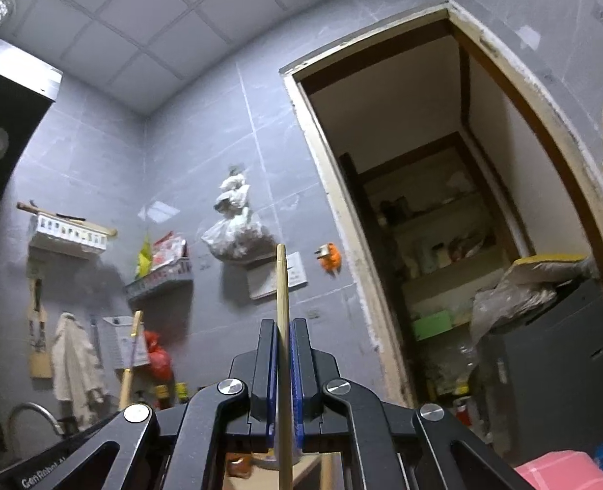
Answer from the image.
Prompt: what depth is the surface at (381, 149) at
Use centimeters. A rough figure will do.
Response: That's 202 centimeters.

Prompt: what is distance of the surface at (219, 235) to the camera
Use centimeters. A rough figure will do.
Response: The depth is 82 centimeters.

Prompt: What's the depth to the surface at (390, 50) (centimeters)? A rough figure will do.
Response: Close to 96 centimeters.

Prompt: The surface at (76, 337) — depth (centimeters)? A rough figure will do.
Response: 67 centimeters.

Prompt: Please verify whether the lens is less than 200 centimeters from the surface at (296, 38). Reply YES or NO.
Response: YES

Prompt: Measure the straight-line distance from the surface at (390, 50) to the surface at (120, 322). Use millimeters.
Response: They're about 1365 millimeters apart.

